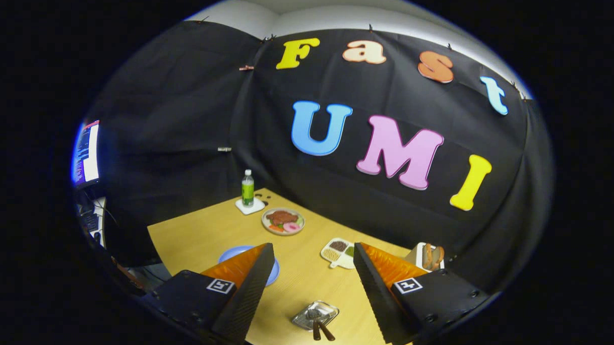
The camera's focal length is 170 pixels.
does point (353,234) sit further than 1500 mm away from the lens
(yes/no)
No.
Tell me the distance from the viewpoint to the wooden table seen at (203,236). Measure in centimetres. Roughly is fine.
52 cm.
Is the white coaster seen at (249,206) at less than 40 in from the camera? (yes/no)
Yes.
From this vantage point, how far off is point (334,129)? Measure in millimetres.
745 mm.
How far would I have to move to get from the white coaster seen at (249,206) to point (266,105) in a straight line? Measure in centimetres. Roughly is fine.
68 cm.
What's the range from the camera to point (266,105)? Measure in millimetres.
914 mm.
